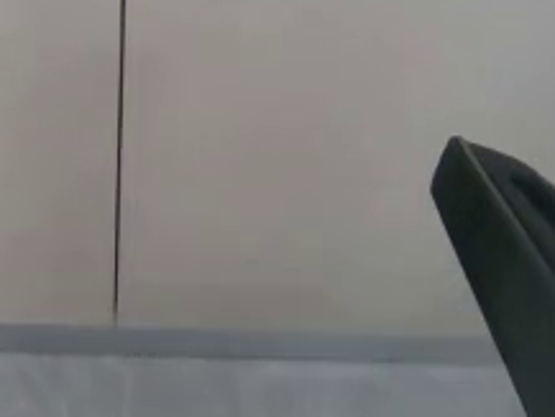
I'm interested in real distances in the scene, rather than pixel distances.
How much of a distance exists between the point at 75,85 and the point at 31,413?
0.417 metres

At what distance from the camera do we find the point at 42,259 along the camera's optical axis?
730 mm

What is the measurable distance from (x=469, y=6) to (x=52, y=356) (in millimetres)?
574

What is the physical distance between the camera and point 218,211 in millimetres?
716

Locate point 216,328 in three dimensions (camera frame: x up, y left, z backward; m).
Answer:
(-0.119, 0.063, -0.834)

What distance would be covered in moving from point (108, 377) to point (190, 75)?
428 mm

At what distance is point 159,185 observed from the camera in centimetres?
68.5

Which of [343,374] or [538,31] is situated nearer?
[538,31]

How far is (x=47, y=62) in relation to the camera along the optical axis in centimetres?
58.4

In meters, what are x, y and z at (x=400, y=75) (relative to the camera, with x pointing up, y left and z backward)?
(0.096, -0.084, -0.639)

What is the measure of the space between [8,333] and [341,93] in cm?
46.7

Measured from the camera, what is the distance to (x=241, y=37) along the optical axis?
1.957ft

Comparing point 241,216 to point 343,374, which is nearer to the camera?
point 241,216

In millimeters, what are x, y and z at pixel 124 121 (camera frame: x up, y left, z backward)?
(67, 118, -633)

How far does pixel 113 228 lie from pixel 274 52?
8.52 inches

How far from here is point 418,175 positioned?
714mm

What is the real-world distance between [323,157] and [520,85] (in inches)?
5.81

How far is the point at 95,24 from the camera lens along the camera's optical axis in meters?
0.568

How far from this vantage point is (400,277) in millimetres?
804

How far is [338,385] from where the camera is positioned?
95.2 cm
